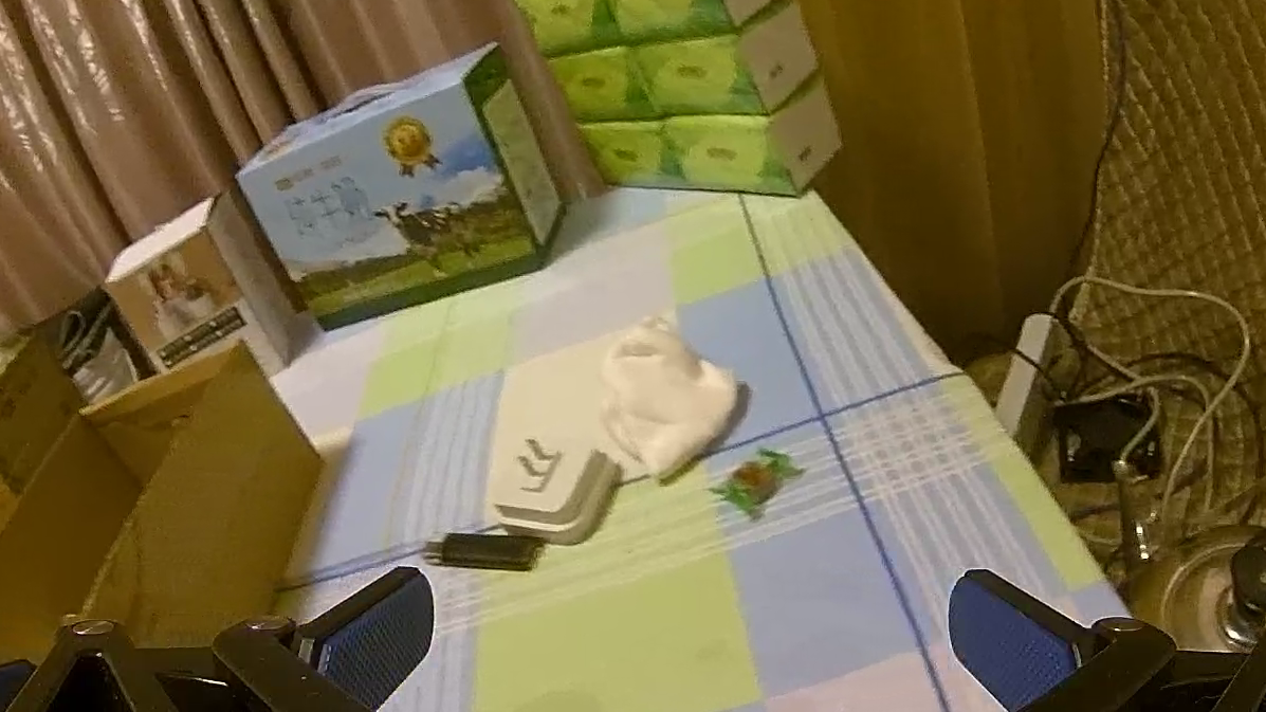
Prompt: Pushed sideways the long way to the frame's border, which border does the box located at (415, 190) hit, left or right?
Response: right

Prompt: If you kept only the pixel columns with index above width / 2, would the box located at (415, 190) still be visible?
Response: no

